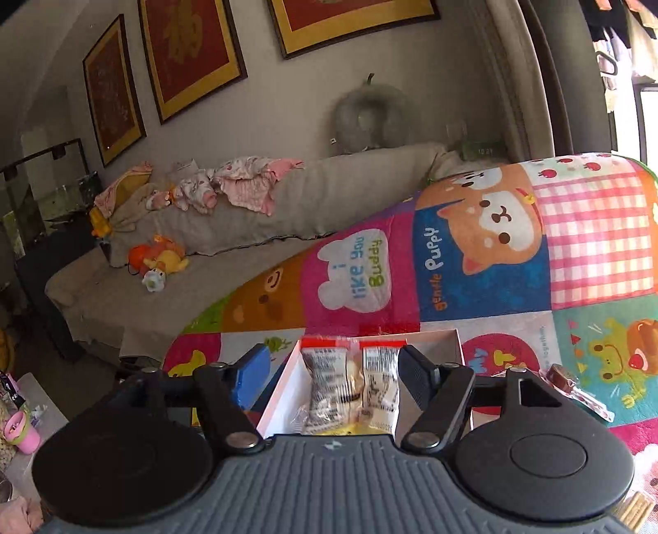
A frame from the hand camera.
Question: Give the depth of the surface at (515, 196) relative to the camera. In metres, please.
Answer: 0.383 m

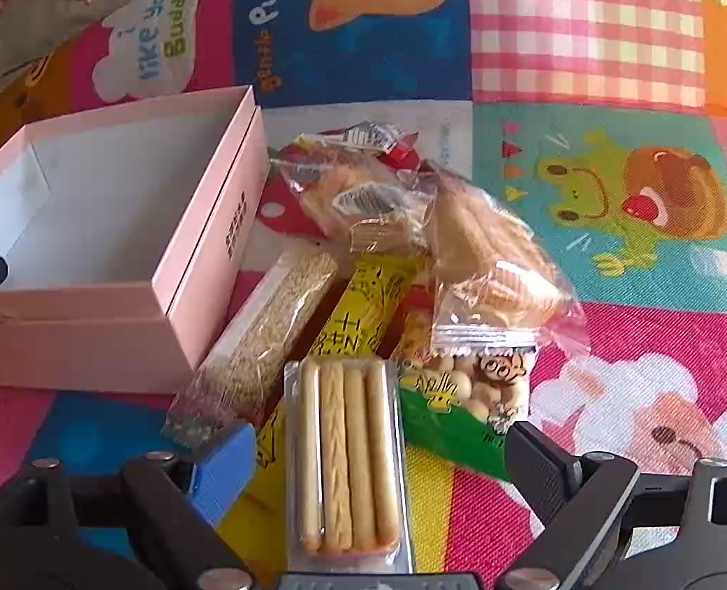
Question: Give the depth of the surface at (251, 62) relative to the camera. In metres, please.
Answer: 0.406 m

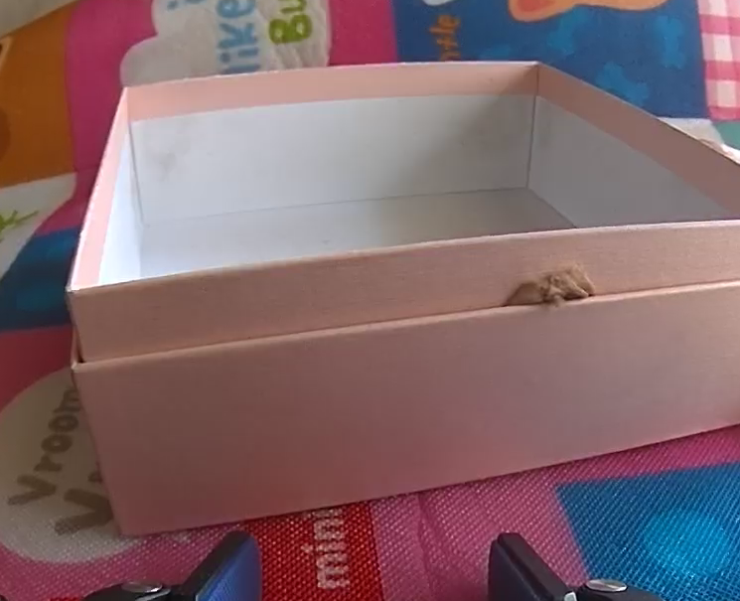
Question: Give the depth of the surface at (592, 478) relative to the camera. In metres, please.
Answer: 0.190 m

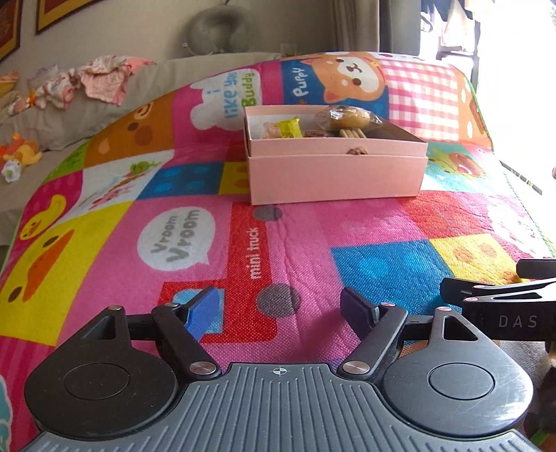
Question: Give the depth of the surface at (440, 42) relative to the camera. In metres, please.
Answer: 1.836 m

